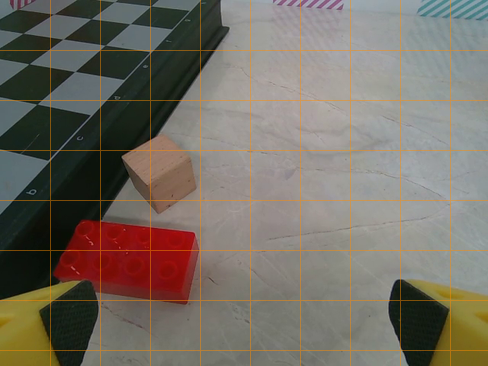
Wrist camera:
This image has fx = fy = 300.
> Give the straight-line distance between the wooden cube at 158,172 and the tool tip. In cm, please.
~9.6 centimetres
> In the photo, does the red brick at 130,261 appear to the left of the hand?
yes
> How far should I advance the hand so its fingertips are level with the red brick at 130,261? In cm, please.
~4.6 centimetres
